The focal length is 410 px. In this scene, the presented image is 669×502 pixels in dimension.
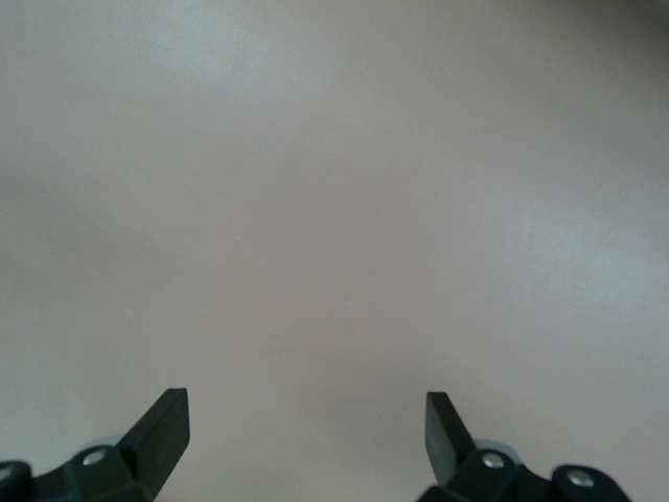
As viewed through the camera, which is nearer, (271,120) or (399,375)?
(271,120)

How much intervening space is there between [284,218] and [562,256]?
13.57 inches

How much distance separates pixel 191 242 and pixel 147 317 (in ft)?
0.371

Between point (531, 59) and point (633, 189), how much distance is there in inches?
7.90

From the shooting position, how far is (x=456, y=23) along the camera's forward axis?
1.516 feet

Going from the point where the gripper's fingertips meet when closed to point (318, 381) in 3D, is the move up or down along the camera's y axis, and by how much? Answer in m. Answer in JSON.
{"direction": "down", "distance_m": 0.105}

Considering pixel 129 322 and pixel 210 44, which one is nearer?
pixel 210 44

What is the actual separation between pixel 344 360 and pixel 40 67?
0.506 m

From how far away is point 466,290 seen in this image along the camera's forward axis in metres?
0.501

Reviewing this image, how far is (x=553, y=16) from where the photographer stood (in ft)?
1.510

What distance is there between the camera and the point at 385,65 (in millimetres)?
469

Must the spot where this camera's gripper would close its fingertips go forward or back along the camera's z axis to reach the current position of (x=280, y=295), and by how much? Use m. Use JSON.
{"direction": "forward", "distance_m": 0.340}

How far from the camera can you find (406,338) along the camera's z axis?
510 mm

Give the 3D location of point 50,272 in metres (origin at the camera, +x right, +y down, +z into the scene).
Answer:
(-0.359, 0.025, 0.502)

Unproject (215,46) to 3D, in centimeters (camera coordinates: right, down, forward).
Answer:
(-14.1, -24.0, 46.7)

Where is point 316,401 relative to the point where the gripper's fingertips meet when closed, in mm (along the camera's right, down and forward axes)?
(-16, 132, 358)

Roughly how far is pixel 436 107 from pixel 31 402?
0.635 metres

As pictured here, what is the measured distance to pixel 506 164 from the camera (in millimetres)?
482

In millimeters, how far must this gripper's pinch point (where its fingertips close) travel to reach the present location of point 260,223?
352

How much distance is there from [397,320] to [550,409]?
0.233 meters

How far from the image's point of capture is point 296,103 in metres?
0.475

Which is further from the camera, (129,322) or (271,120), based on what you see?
(129,322)

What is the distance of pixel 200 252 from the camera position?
49.8cm

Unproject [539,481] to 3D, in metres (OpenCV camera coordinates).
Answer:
(0.052, 0.059, 0.103)

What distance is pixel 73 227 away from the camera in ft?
1.623
